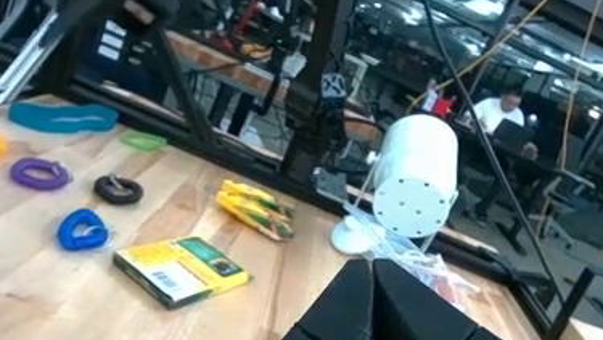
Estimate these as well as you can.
Is the surface at <545, 12> less than 6 metres from the camera? Write 1 for yes and 0 for no.
=> 1
Compute the depth of the surface at <587, 245> in camera coordinates.
=> 3.90 metres
Is the surface at <602, 89> further back in the scene than the surface at <184, 132>? Write 1 for yes and 0 for no.
=> 1
The surface at <557, 219> — depth?
=> 3.90 metres
Where along the depth axis is the surface at <454, 7>, counting from the camera?
=> 3.77 metres
